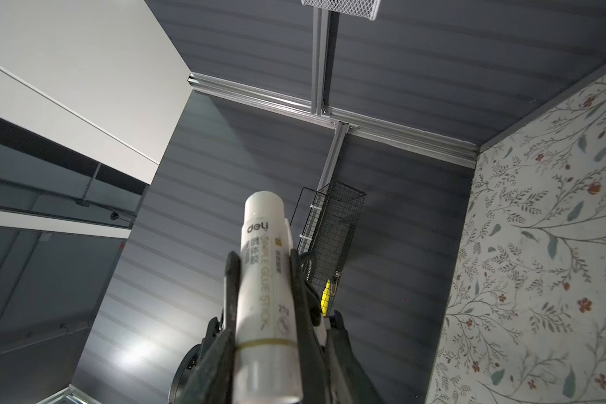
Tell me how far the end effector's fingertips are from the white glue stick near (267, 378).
It measures 17 mm.

